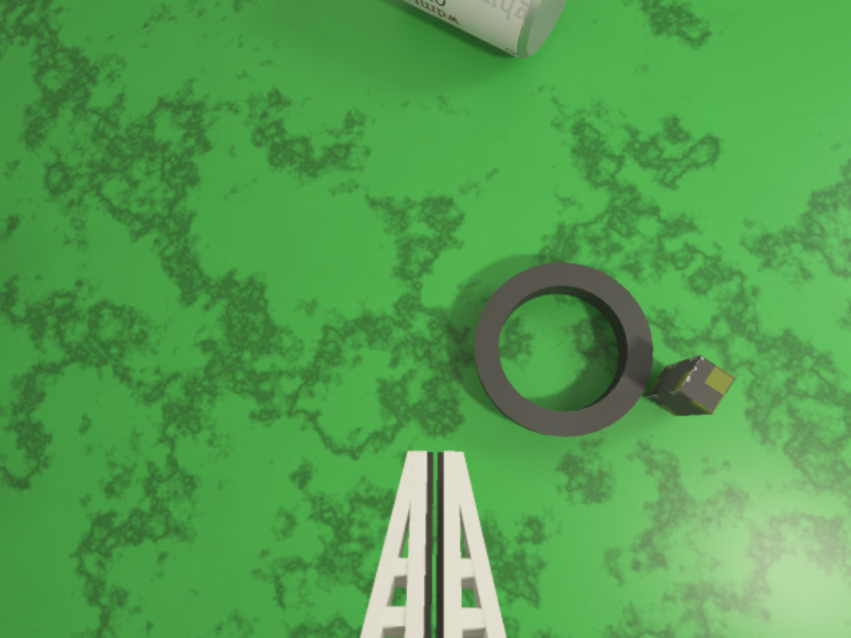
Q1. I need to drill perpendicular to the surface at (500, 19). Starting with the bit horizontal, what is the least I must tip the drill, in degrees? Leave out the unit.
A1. 21

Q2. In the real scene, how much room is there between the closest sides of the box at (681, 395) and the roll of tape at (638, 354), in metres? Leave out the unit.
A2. 0.007

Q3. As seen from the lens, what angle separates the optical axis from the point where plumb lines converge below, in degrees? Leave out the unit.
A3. 12

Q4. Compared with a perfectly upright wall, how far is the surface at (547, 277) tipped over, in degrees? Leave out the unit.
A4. 90

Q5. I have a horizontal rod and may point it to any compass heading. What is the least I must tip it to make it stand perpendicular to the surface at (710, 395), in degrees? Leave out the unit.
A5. 90

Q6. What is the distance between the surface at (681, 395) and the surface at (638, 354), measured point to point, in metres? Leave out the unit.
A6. 0.043

